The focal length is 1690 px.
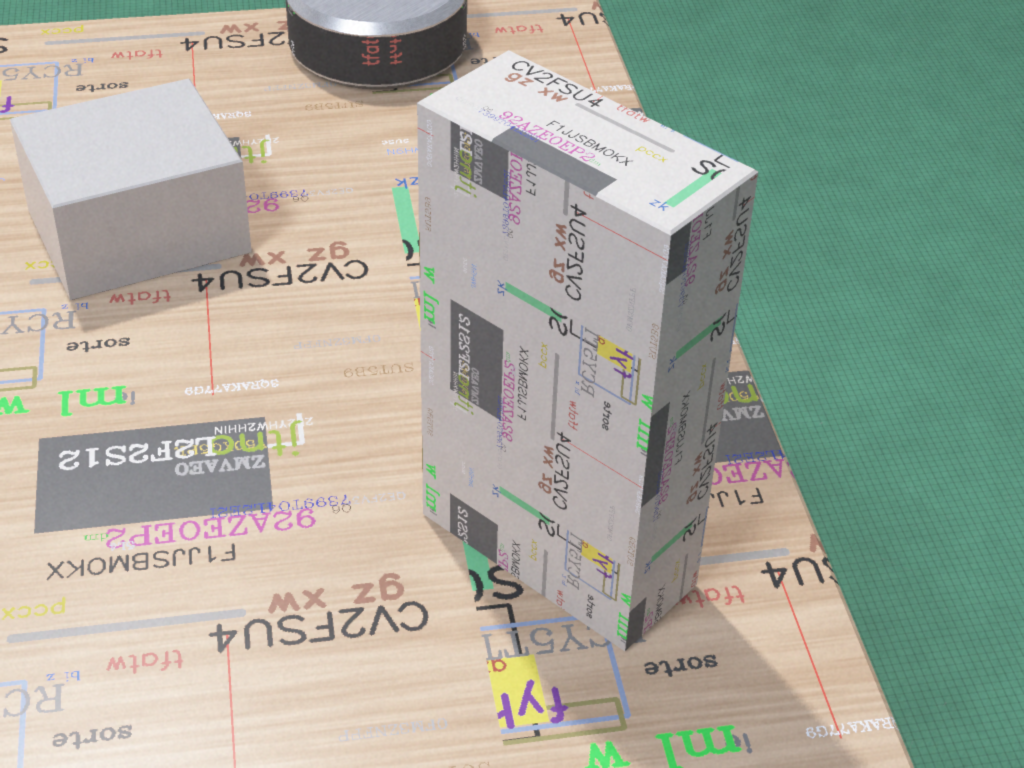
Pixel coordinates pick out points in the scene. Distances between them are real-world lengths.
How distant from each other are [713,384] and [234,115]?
1.144ft

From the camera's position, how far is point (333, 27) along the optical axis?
2.505 ft

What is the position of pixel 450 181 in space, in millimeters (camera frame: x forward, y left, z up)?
(480, 17, 57)

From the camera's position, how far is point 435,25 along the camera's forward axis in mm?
770

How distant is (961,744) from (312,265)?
1.103m

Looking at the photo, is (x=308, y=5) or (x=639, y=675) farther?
(x=308, y=5)

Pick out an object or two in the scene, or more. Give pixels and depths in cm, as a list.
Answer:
- box (574,336): 47.8 cm

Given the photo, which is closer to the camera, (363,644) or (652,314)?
(652,314)

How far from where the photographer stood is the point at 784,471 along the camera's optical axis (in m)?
0.605

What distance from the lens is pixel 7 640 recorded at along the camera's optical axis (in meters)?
0.540

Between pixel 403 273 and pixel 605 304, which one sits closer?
pixel 605 304

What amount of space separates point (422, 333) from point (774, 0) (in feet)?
7.259

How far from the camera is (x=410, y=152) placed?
2.452ft

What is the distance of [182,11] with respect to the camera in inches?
100.38

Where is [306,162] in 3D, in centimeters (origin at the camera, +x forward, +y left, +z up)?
(74.0, 9.0, 9.7)

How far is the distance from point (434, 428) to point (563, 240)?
11.3cm

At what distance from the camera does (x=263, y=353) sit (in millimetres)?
645

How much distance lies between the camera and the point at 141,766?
50.6cm
